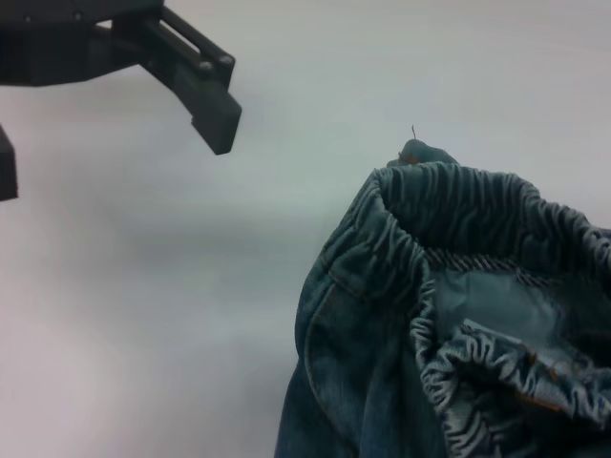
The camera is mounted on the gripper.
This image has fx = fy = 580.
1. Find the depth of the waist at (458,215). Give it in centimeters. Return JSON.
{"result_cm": 27.0}
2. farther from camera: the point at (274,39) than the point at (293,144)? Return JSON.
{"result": true}
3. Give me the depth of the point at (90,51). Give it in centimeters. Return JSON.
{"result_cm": 24.6}
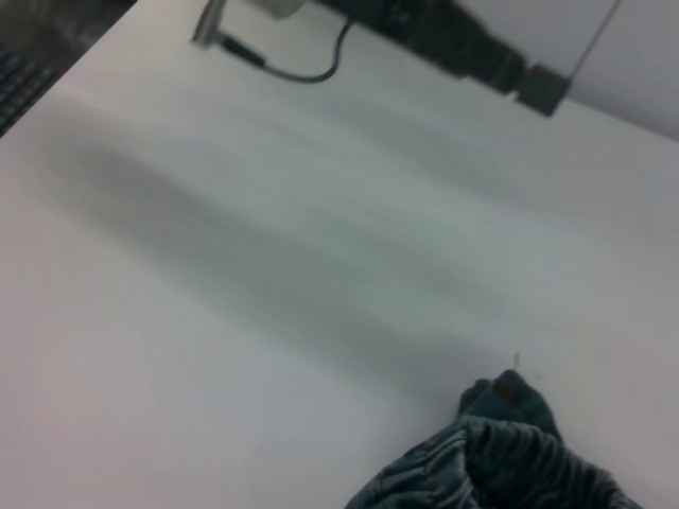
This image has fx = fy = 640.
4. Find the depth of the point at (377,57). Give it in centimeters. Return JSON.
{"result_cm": 60.8}
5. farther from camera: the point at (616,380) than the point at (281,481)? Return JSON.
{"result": true}
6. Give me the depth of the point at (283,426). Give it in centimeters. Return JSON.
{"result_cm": 32.4}
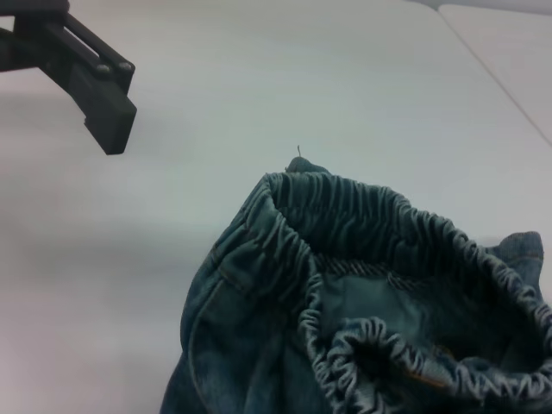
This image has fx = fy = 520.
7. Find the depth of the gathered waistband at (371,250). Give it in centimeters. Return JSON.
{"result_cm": 27.3}
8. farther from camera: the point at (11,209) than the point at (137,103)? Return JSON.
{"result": false}
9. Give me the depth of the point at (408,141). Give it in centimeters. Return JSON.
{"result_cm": 43.9}
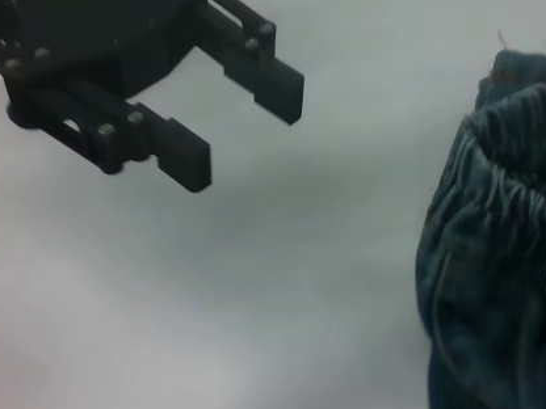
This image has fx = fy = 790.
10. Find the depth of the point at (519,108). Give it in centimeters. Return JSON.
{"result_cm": 30.1}
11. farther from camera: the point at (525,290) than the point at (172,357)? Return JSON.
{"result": false}
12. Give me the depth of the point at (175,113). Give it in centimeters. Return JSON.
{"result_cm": 45.4}
